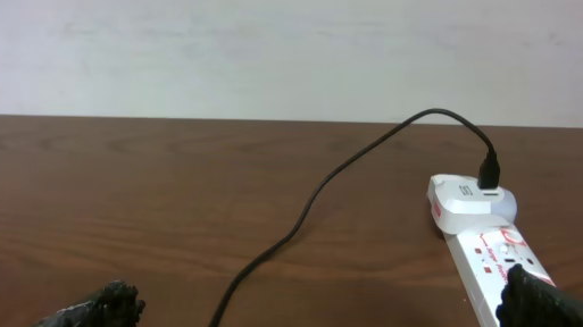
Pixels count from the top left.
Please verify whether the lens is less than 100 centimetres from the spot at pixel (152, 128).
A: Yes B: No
A
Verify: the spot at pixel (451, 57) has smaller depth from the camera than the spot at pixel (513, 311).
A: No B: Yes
A
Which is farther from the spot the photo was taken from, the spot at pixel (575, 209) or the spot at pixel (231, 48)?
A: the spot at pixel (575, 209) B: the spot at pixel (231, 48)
B
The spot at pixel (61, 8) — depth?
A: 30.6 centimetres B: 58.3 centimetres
B
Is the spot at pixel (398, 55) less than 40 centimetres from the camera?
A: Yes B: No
B
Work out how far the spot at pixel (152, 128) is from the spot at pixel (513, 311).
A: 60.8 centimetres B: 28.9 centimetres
A
